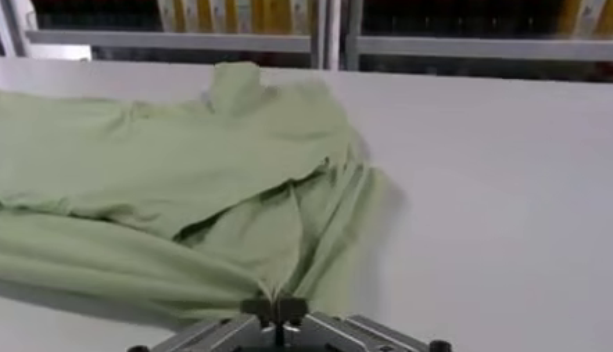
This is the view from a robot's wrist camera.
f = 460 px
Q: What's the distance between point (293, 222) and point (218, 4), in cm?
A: 101
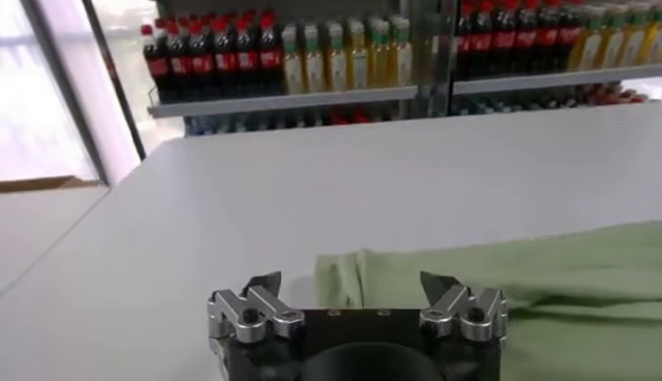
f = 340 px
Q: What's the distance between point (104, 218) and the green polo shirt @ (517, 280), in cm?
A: 47
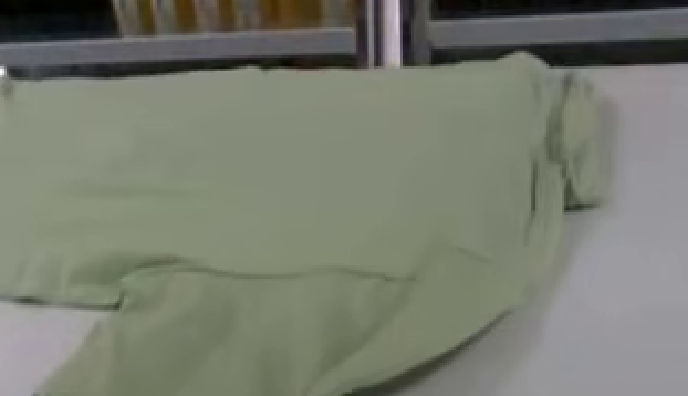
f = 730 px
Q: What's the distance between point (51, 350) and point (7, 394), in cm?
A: 3
